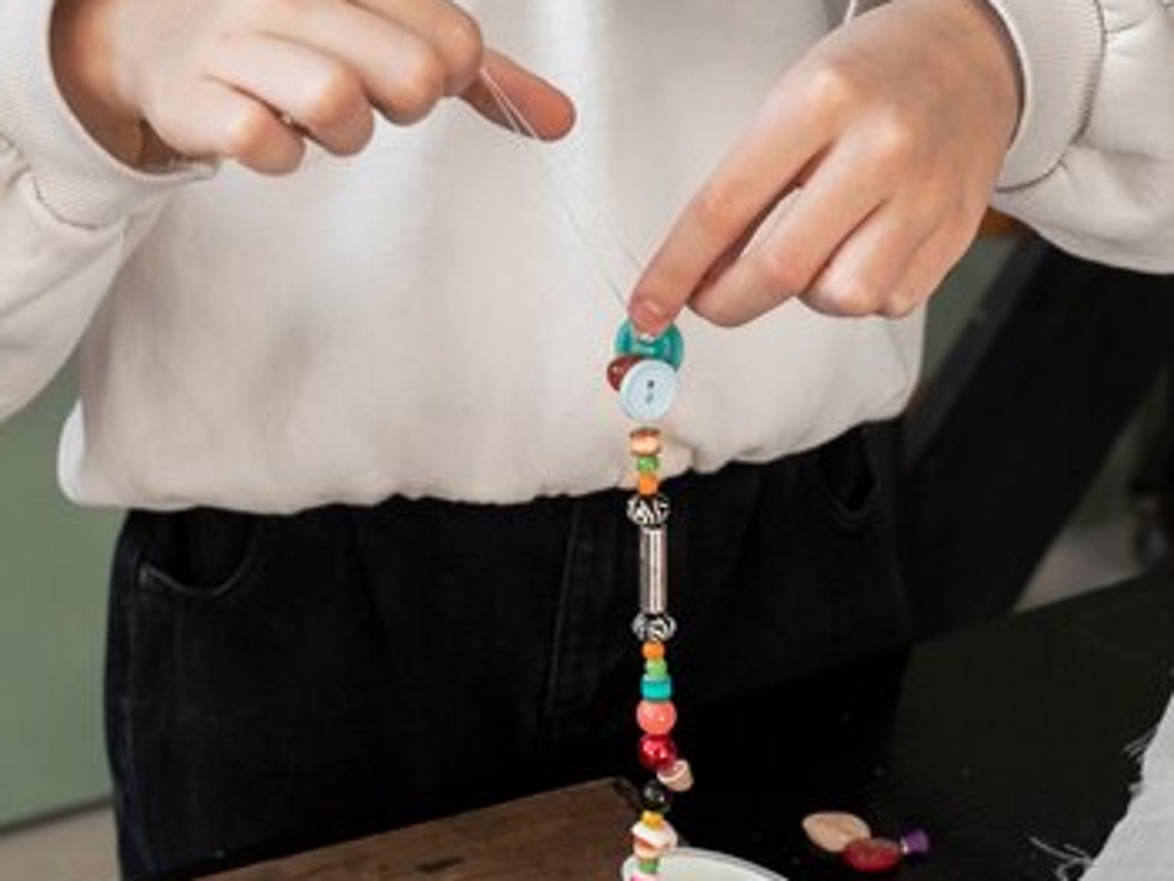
**distance camera the beaded charm at [655, 615]
Tell me briefly.**
Somewhere near 40.2 in.

**Between pixel [558, 505] and the black pants at [455, 645], how far is it? Tell me briefly.**
The distance is about 2.5 in.

**Please report the distance between the lens and the black pants at [455, 645]. Tell me briefly.**
That's 45.5 in.

**Tell me how far it is between pixel [285, 739] and the beaded charm at [655, 615]. Tell me briefly.**
Around 7.6 in, point to point.

